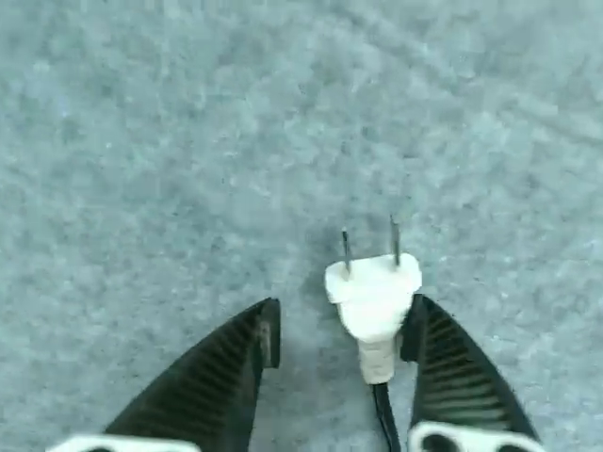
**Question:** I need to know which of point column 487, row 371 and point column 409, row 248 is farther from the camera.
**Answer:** point column 409, row 248

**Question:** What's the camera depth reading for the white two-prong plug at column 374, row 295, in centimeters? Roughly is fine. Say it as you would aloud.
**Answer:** eleven centimetres

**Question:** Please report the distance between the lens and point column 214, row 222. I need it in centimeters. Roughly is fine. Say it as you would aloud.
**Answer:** eleven centimetres

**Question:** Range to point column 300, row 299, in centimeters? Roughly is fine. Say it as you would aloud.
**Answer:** twelve centimetres

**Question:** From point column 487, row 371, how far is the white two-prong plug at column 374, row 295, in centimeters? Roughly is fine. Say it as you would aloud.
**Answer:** three centimetres

